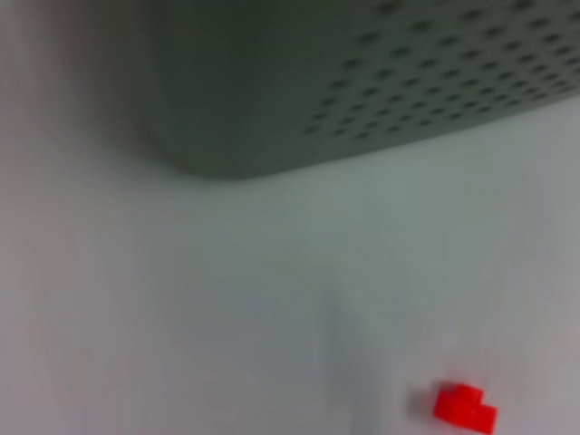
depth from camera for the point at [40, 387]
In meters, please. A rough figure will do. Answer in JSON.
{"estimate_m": 0.19}

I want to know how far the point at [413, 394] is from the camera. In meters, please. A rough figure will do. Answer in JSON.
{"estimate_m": 0.20}

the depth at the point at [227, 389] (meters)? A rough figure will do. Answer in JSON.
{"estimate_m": 0.20}

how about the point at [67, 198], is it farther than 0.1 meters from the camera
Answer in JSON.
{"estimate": true}

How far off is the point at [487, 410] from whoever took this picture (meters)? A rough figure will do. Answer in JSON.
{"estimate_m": 0.20}

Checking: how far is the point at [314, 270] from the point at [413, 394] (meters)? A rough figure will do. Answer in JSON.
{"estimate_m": 0.06}

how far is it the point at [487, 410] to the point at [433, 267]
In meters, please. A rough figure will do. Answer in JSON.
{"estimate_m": 0.05}

